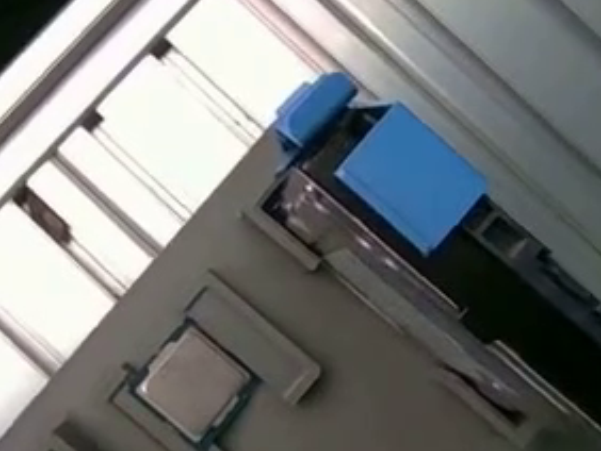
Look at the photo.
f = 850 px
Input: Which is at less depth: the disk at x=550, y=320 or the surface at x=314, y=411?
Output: The disk at x=550, y=320.
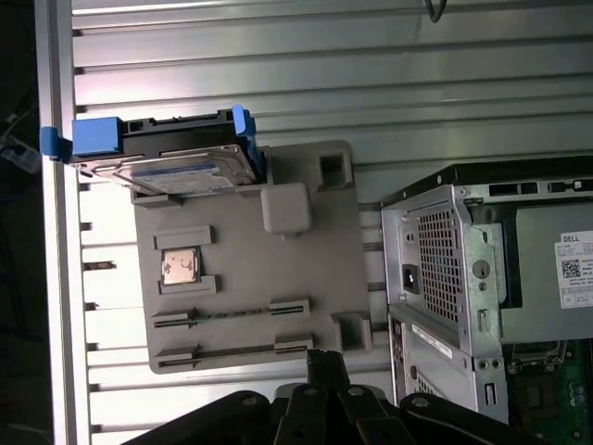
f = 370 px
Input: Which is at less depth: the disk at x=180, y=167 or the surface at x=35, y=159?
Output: The disk at x=180, y=167.
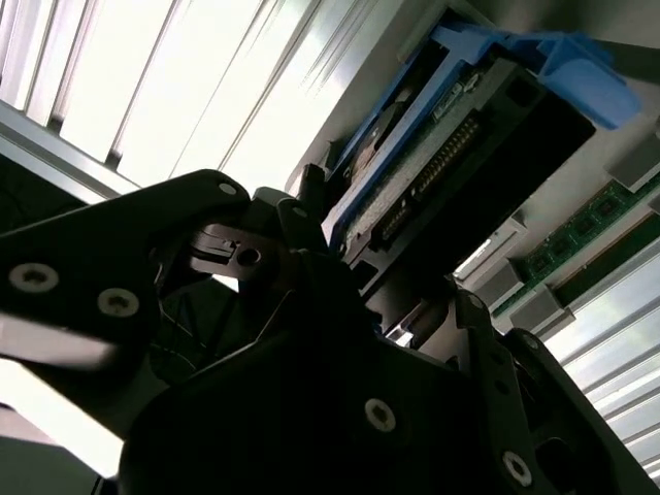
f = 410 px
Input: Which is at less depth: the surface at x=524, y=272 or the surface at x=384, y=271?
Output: The surface at x=384, y=271.
